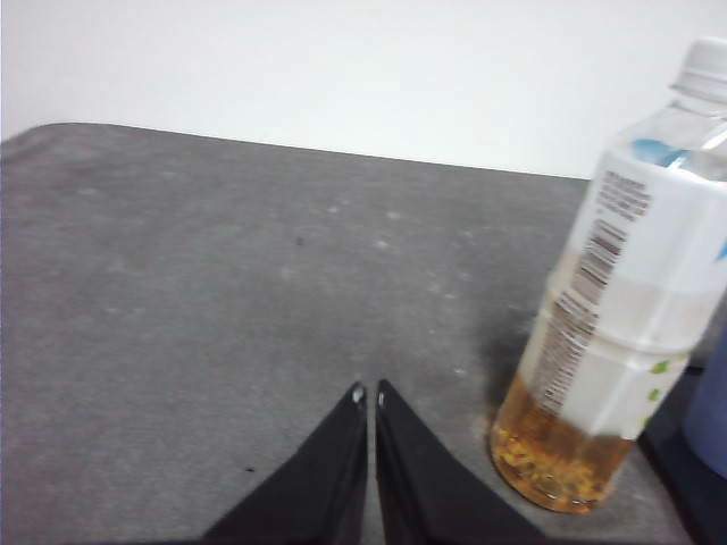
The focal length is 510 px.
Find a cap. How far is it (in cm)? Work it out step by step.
Pixel: (702, 76)
Opposite edges: (699, 39), (699, 97)
Span in pixels = 97 - 39 = 58 px
Actual span ≈ 2.0 cm
Distance = focal length * actual span / span in pixels = 510 * 2.0 / 58 = 17.6 cm
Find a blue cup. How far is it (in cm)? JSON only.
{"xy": [705, 425], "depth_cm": 29.2}
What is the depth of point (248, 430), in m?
0.28
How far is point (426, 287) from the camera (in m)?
0.43
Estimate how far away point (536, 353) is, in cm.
24.4
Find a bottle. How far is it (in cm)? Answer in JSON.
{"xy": [634, 286], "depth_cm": 19.9}
